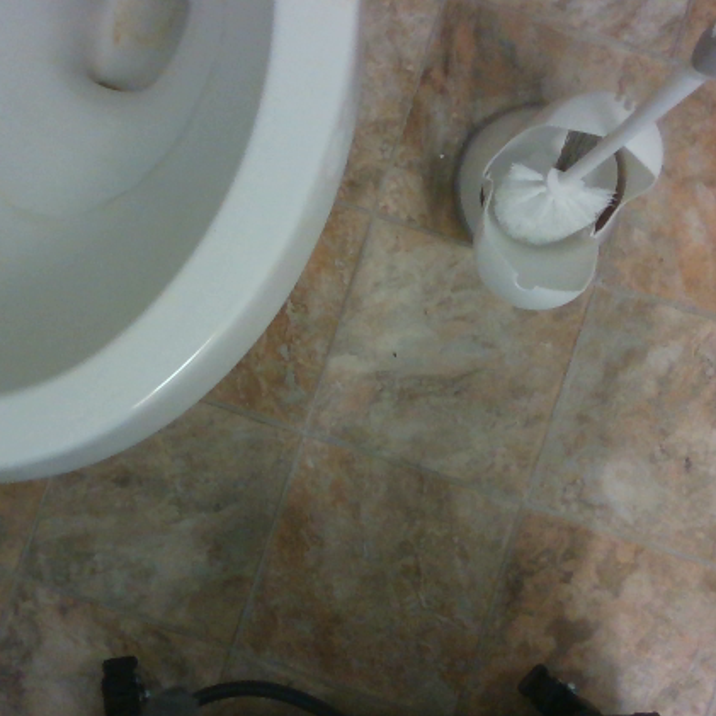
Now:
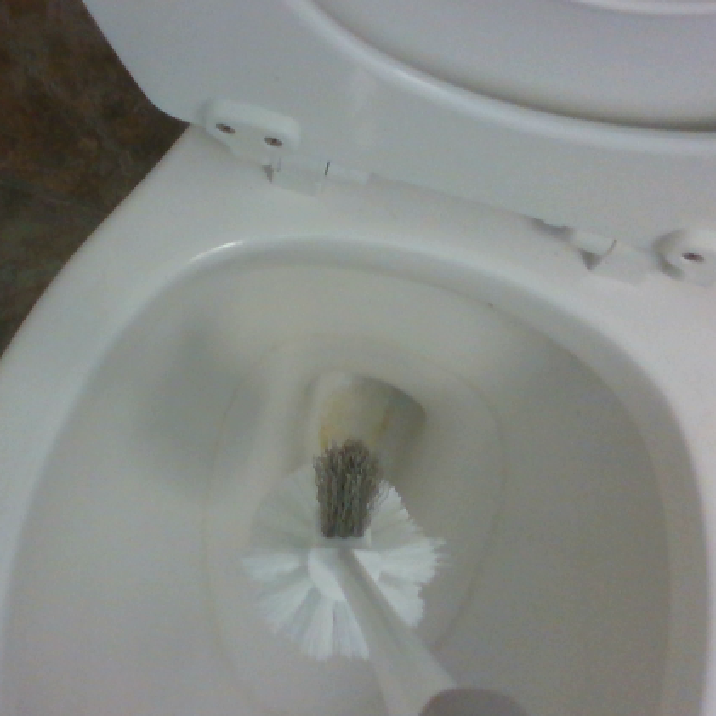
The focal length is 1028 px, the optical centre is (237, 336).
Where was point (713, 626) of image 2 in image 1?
[252, 123]
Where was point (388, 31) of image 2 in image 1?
out of view
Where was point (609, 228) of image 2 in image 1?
out of view
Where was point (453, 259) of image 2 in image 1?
out of view
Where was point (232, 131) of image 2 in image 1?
out of view
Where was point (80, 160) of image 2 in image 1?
out of view
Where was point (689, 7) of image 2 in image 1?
out of view
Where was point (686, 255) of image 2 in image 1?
out of view
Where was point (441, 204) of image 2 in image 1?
out of view
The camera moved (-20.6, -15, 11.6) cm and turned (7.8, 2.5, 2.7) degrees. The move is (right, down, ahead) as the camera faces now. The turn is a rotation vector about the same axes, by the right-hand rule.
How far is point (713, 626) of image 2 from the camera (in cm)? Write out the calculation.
Same point in image 1: (252, 123)
Lens distortion: small
With the camera's turn undone = (252, 123) rotated by (-7.8, -2.5, -2.7) degrees = (201, 266)
Shift in x = 201 - 713 = -512 px
Pixels from centre = 201 - 237 = -36 px
Depth = (focal length · move right - pixels from centre · move ahead) / shift = (1028 · (-20.6) - (-36) · 11.6) / (-512) = (-21176.8 - (-417.6)) / (-512) = -20759.2 / (-512) = 40.5 cm
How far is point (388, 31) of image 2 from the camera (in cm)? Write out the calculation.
Same point in image 1: out of view, so can't triangulate
Depth by eye ≈ 33.5 cm
